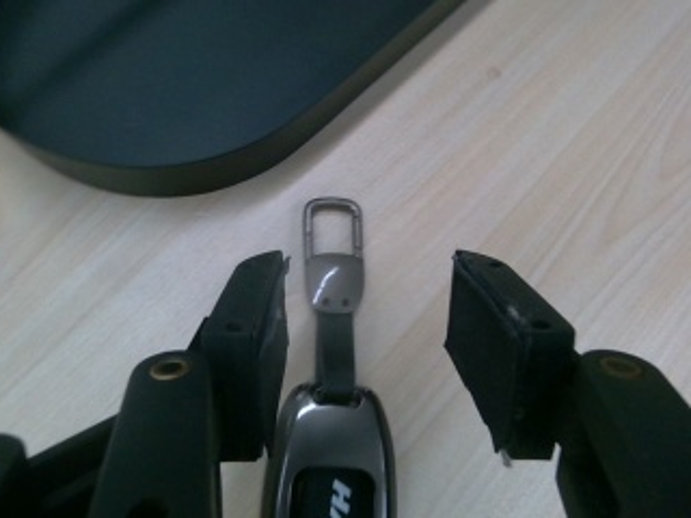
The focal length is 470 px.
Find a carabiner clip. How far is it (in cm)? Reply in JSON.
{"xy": [335, 270], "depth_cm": 16.2}
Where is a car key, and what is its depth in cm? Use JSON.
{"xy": [331, 462], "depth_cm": 13.8}
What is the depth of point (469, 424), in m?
0.164
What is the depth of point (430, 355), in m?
0.167
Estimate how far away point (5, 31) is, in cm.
17.1
